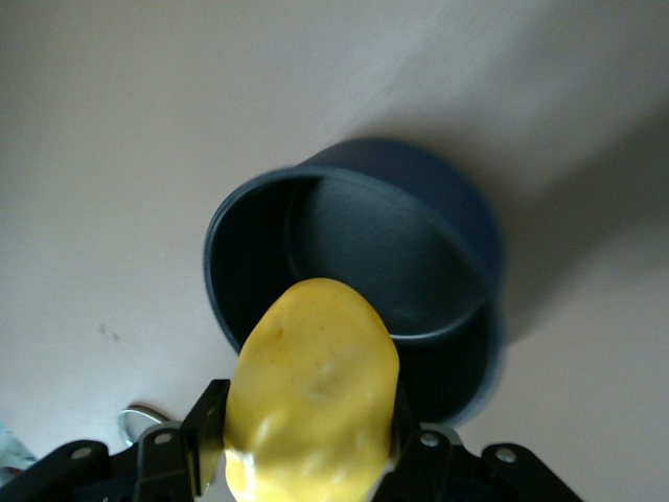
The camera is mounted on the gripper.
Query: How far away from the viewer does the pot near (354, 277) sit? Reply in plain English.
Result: The camera is 29.2 centimetres from the pot near (354, 277).
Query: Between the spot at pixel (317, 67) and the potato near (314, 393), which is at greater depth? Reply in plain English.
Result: The spot at pixel (317, 67) sits farther back.
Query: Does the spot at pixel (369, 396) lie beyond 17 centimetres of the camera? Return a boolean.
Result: False
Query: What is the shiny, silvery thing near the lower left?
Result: A metal ring
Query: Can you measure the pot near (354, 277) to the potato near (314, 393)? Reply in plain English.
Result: Around 17.2 centimetres.
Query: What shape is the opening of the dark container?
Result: Round
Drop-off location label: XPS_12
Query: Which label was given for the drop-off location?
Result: The drop-off location label is XPS_12.
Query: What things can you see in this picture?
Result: Dark round container, yellow lumpy object, black gripper, metal ring, pale surface
